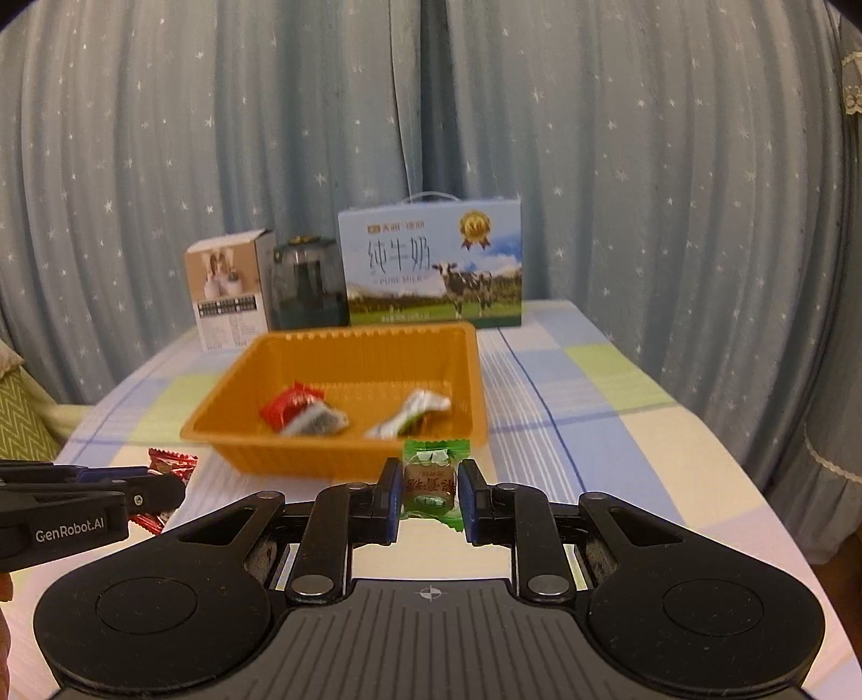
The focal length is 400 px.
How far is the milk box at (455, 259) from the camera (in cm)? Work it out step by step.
Physical size: about 27.6 cm
Edge pixels: (343, 258), (522, 261)
Size in pixels = sqrt((522 - 343)^2 + (261 - 258)^2) = 179 px
Depth = focal length * physical size / size in pixels = 400 * 27.6 / 179 = 61.7 cm
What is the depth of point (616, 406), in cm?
42.1
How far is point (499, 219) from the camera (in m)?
0.570
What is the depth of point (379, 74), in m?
0.576
